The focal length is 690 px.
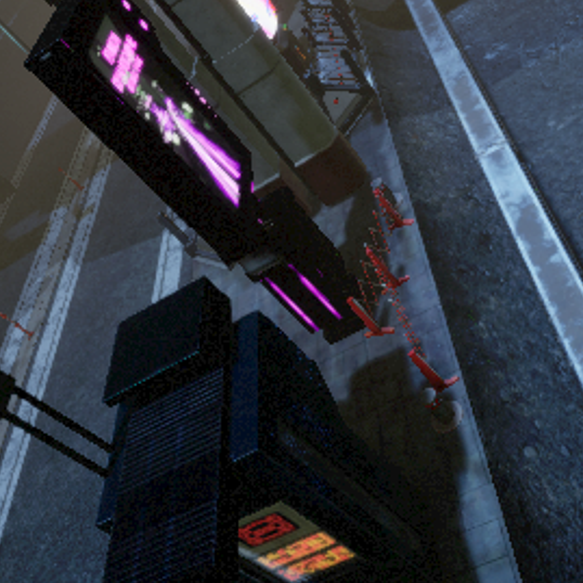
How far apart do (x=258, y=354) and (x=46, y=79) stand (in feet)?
11.9

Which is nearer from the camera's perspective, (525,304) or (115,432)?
(115,432)

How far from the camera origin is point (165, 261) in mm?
15928

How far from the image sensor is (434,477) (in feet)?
28.2

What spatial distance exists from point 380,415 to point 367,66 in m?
9.45

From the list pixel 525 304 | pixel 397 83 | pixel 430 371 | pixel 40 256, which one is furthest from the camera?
pixel 40 256

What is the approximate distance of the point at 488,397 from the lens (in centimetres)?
921

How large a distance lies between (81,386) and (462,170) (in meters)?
8.83

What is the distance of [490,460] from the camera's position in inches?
331

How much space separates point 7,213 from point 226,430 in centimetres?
2096

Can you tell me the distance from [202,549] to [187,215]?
4.28m

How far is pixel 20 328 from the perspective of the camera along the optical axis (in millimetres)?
17262

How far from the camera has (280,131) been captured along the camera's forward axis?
12128 millimetres

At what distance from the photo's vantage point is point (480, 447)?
847 centimetres

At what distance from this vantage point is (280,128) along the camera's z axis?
39.7ft

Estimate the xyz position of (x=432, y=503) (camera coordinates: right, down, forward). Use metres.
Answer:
(1.71, 2.49, 8.43)

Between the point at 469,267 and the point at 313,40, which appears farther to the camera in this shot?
the point at 313,40

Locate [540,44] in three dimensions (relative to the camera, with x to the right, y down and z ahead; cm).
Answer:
(551, -544, 1439)

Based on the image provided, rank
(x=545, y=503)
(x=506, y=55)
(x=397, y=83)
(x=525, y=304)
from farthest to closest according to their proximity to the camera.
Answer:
(x=397, y=83), (x=506, y=55), (x=525, y=304), (x=545, y=503)

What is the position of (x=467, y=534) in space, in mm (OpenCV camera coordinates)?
(2005, 2693, 7955)

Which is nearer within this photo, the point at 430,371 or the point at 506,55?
the point at 430,371

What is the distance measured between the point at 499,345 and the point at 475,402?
1.29 m

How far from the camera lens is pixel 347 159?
41.6ft
